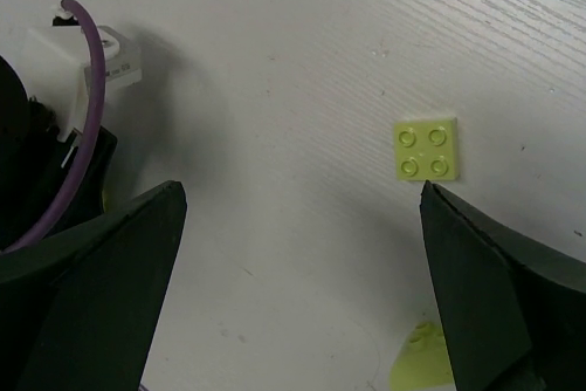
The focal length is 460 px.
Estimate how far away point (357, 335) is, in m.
0.294
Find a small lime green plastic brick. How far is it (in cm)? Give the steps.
Pixel: (424, 143)
Opposite edges: (395, 152), (455, 149)
Size in pixels = sqrt((455 - 395)**2 + (152 - 149)**2) = 60 px
Actual size ~ 3.2 cm
Distance = focal length * actual size / size in pixels = 460 * 3.2 / 60 = 24.5 cm
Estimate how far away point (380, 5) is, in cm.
26.2
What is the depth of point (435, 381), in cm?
24.3
